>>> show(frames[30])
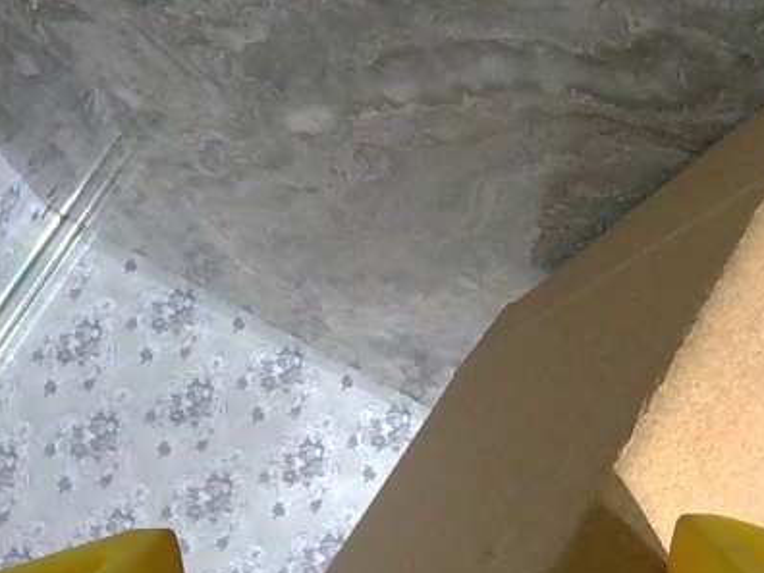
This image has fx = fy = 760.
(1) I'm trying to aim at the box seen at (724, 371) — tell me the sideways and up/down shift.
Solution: right: 4.6 centimeters, up: 0.9 centimeters
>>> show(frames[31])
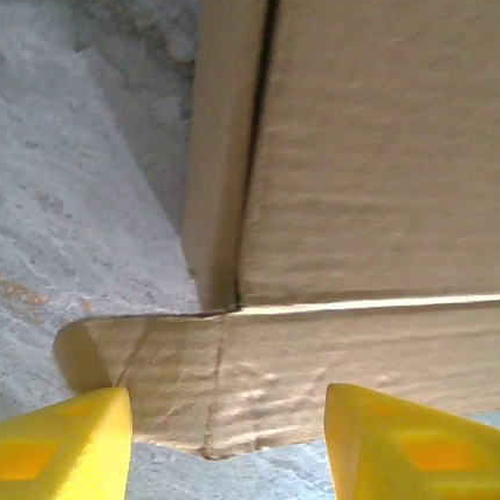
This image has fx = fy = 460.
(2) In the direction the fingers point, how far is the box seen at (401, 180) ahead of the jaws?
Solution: 2.0 centimeters
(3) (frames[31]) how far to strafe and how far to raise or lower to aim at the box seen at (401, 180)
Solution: right: 3.5 centimeters, up: 4.2 centimeters
